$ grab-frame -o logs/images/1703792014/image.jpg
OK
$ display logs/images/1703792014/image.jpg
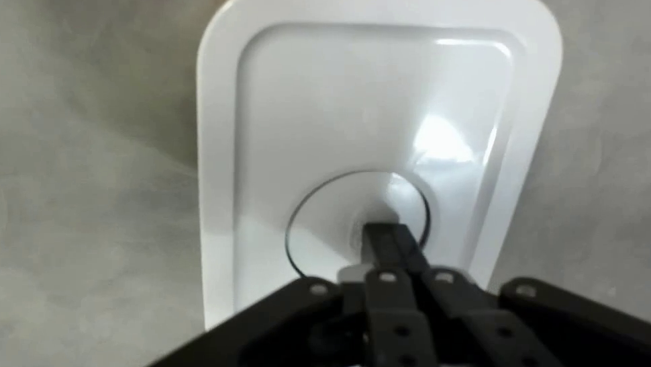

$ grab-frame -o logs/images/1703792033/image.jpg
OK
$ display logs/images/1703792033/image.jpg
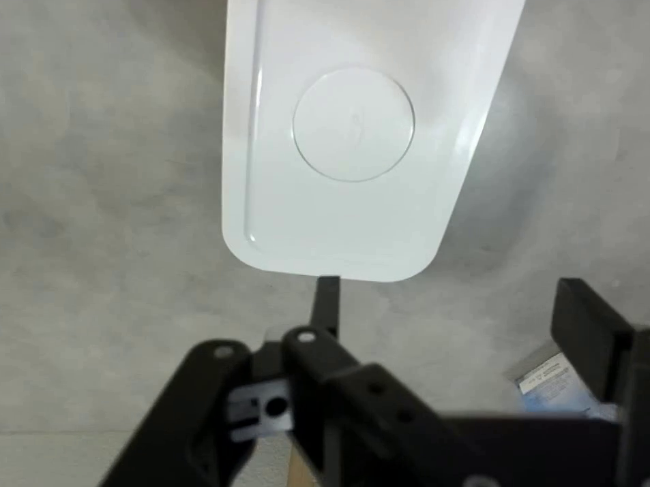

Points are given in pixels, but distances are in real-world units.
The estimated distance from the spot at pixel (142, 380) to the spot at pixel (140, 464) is 515 mm.
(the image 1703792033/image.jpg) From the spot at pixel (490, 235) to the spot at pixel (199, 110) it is 263 mm.
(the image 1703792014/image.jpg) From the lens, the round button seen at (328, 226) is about 180 mm away.
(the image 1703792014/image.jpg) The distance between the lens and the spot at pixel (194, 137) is 309 mm.
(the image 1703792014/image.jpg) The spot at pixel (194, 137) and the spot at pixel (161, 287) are 127 mm apart.
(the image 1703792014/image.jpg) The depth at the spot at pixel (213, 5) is 276 mm.
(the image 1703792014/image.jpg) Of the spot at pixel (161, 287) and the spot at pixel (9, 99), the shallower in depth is the spot at pixel (9, 99).
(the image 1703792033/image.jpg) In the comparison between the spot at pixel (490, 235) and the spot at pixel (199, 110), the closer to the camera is the spot at pixel (199, 110).
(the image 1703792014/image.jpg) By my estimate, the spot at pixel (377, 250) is 145 mm from the camera.
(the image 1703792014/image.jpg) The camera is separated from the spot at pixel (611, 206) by 404 mm.
